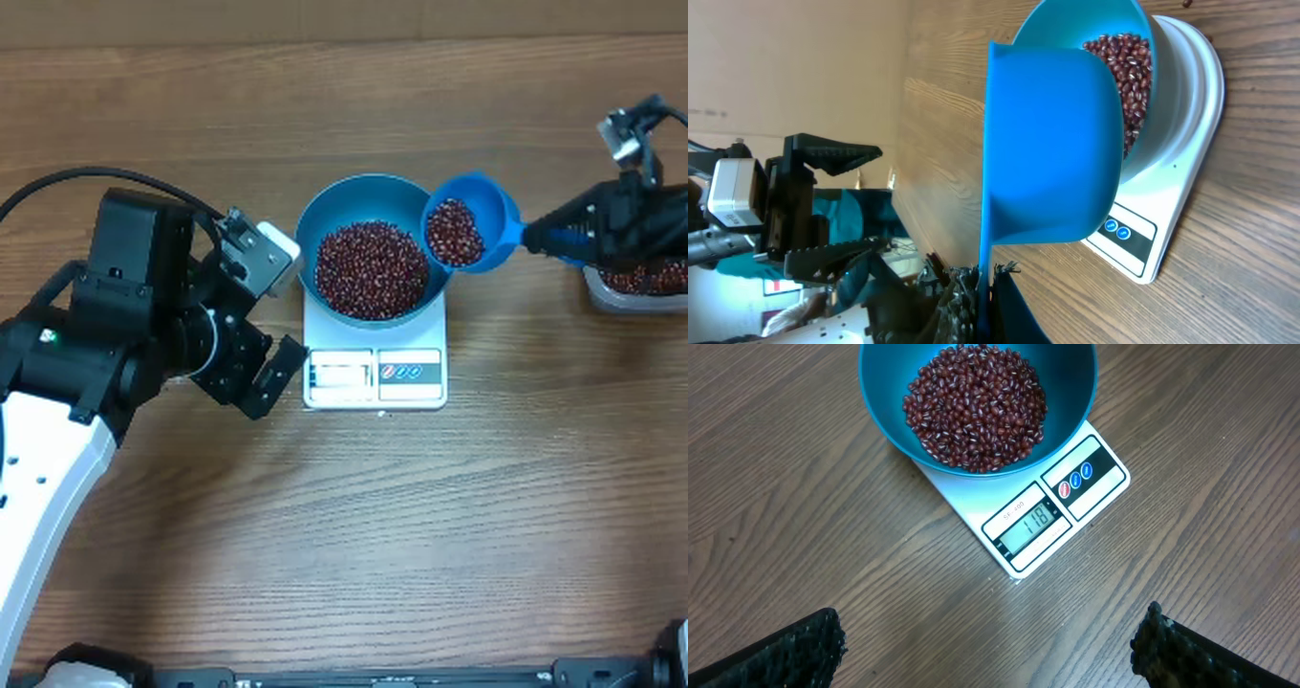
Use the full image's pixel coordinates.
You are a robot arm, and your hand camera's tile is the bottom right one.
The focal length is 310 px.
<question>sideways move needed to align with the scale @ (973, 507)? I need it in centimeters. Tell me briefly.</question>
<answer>Approximately 1.9 cm left.</answer>
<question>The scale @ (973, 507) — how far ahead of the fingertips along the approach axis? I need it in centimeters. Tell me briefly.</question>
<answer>18.6 cm.</answer>
